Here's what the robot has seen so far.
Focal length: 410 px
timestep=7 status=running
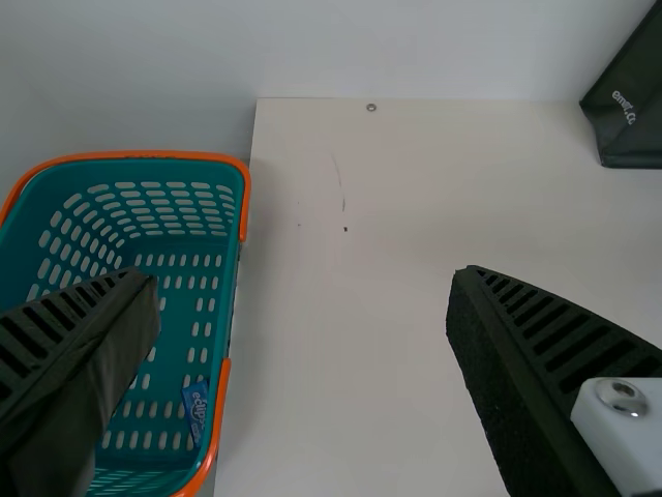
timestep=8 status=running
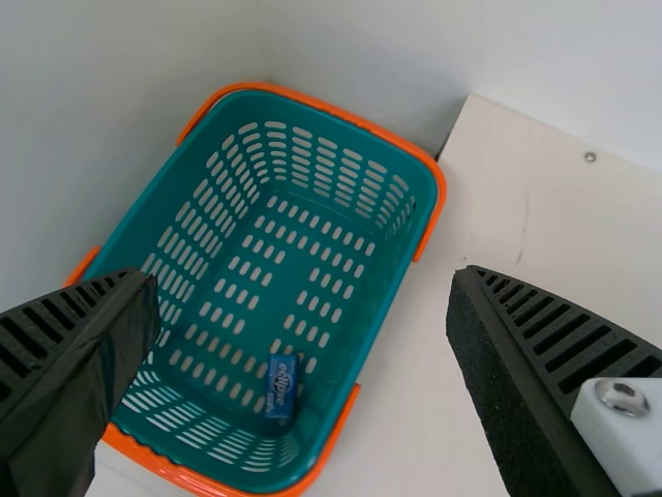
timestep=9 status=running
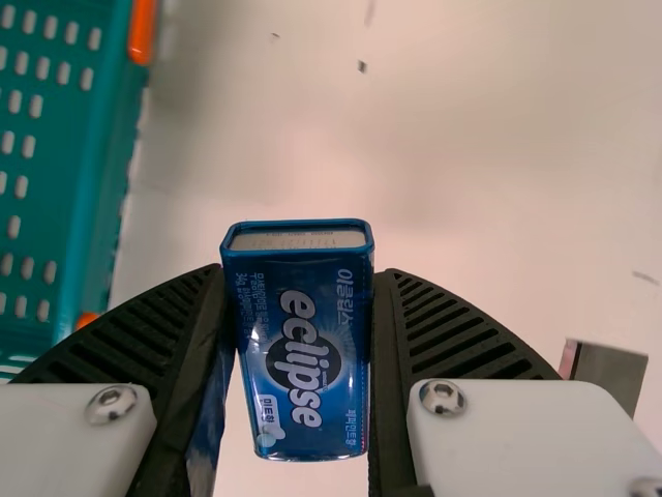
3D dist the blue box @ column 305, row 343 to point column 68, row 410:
6.1cm
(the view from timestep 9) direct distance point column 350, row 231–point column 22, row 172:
23.1cm
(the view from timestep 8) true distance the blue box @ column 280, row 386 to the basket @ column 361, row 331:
17.8cm
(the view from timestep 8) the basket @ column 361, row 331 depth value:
38.3cm
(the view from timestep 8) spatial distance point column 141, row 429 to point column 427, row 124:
52.7cm
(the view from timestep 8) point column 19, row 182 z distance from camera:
39.5cm
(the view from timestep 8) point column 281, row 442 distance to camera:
43.4cm
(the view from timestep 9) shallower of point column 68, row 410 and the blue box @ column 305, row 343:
point column 68, row 410
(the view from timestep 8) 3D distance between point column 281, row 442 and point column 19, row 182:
37.8cm
